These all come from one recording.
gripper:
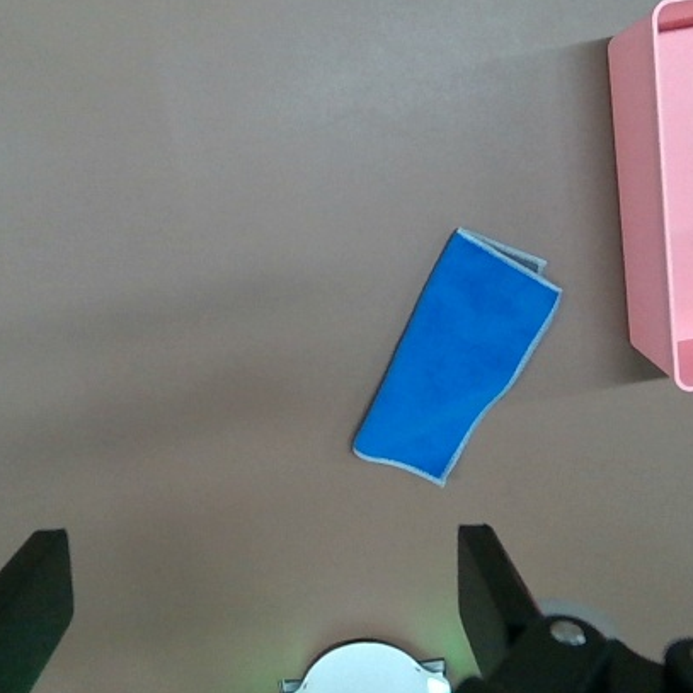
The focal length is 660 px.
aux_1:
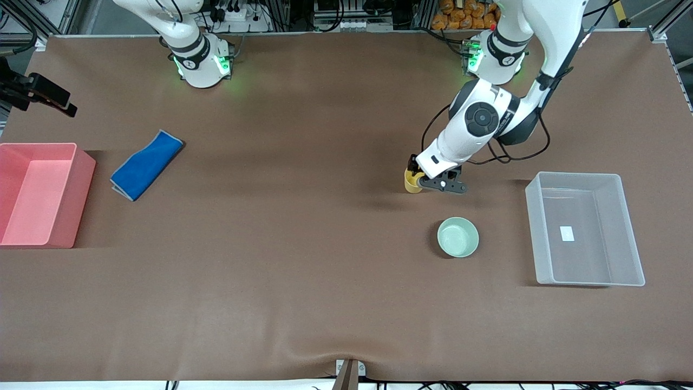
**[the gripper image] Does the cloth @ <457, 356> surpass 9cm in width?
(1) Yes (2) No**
1

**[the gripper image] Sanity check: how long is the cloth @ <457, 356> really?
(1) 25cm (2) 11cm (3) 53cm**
1

